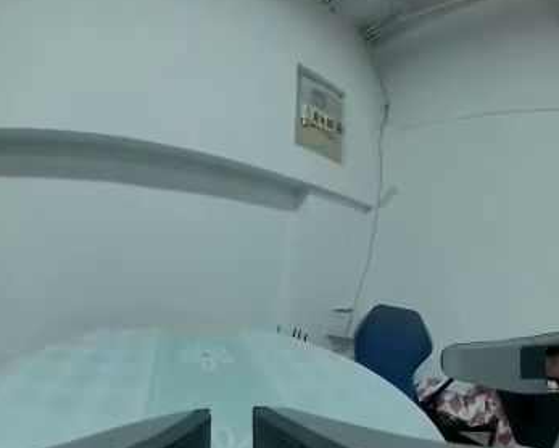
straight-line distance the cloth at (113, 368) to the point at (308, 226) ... 128.9 cm.
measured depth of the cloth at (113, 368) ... 40.3 cm.
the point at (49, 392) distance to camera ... 25.3 cm.
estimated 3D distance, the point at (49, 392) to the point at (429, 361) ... 188.5 cm.
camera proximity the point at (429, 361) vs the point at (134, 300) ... The point at (134, 300).
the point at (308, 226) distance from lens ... 152.7 cm.
